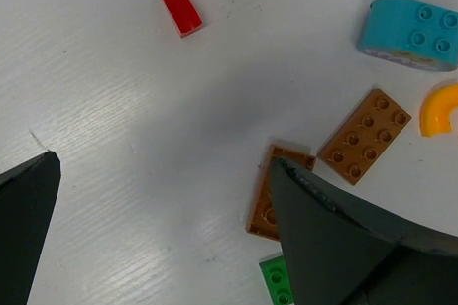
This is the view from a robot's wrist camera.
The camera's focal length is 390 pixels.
In order to align with the green brick, should the arm translate left or right? Tell me briefly.
Right!

From the tips of the fingers, how far forward along the approach axis is the green brick? [millimeters] Answer in a sentence.
That'd be 9 mm.

camera to the red curved lego distance pls
[millimeters] Tell me briefly.
Roughly 264 mm from the viewpoint.

